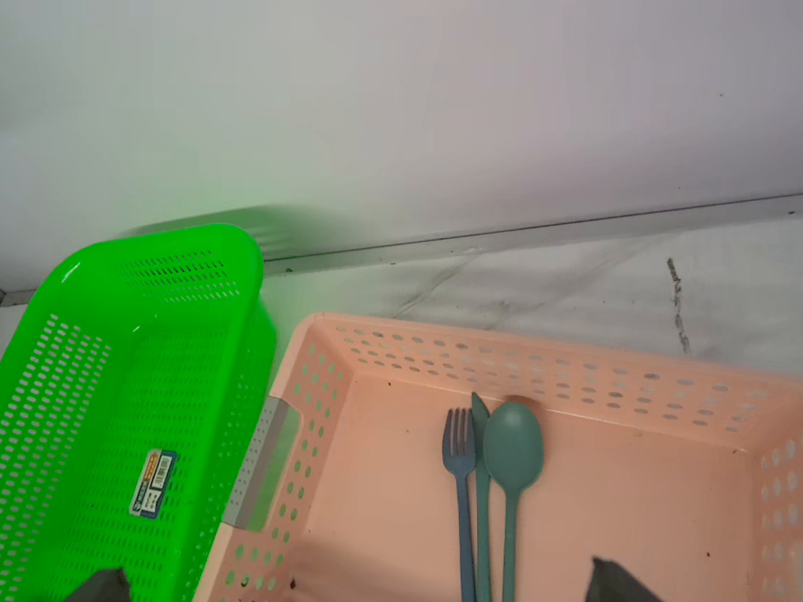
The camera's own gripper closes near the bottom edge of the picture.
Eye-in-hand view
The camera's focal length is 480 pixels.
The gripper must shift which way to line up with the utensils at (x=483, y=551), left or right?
Right.

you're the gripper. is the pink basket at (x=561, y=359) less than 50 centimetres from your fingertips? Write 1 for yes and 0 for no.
1

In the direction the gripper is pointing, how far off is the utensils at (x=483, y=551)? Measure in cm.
About 14.6 centimetres.

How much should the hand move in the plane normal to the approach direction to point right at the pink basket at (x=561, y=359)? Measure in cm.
12.7 centimetres right / 6.0 centimetres down.

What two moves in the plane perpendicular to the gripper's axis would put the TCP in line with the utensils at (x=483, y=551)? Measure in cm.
8.8 centimetres right / 17.5 centimetres down.

